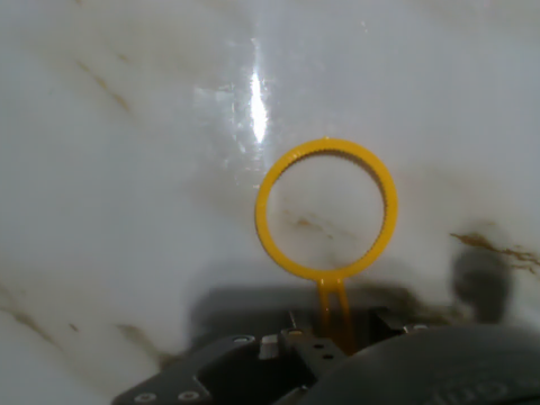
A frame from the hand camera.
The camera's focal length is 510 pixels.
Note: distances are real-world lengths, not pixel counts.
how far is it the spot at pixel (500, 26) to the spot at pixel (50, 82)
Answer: About 7.6 inches apart.
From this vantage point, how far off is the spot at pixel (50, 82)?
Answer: It's 8.3 inches away.
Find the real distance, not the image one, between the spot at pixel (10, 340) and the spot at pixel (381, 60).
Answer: I get 7.7 inches.
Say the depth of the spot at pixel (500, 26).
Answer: The camera is 8.8 inches from the spot at pixel (500, 26).
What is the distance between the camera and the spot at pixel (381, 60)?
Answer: Roughly 8.6 inches from the viewpoint.
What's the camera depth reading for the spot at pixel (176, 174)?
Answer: 8.4 inches.
